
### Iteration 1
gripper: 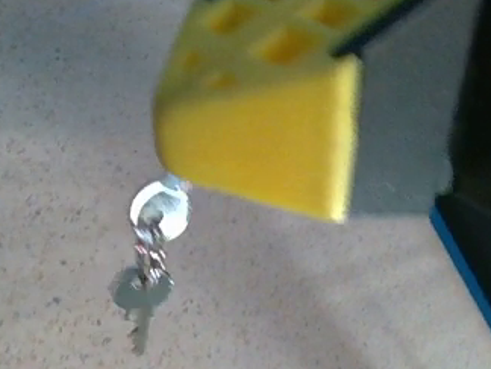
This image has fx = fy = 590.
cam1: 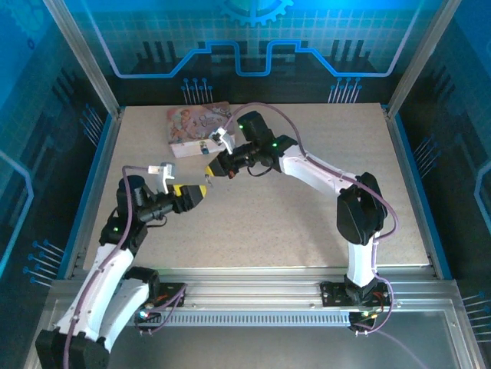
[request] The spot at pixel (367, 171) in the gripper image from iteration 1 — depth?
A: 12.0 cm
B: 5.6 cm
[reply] A

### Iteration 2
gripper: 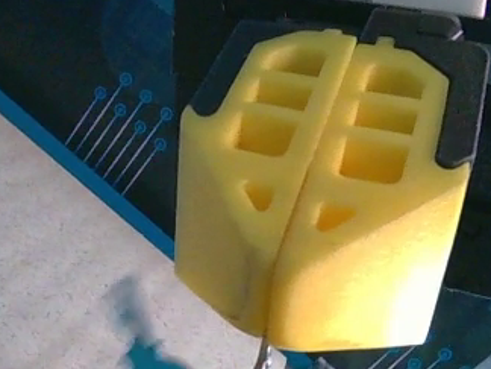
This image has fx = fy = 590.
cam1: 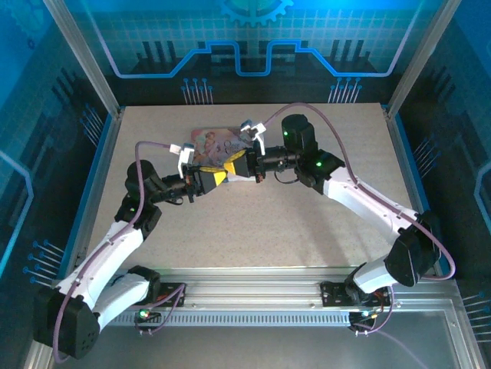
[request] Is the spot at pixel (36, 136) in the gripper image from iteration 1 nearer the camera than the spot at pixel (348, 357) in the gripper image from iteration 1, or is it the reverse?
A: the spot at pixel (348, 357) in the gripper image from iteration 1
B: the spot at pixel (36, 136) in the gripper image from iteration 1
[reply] B
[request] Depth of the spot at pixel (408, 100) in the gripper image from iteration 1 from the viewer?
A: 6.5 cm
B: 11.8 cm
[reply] B
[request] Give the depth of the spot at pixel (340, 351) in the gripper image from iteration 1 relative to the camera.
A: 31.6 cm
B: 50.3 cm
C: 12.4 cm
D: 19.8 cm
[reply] B
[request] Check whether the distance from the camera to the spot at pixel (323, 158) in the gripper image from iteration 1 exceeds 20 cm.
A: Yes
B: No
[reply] B
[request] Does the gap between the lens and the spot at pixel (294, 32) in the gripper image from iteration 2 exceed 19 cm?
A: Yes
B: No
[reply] B
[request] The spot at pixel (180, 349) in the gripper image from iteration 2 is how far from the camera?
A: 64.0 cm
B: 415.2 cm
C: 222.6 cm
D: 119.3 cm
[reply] A
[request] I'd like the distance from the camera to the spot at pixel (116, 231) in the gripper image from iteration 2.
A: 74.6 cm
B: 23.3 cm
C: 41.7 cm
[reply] A
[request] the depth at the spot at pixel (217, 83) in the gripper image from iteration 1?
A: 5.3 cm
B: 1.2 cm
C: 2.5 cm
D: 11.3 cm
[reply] D
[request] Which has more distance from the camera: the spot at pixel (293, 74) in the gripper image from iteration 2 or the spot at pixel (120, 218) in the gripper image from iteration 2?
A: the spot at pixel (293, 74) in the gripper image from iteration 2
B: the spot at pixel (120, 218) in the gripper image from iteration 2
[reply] B
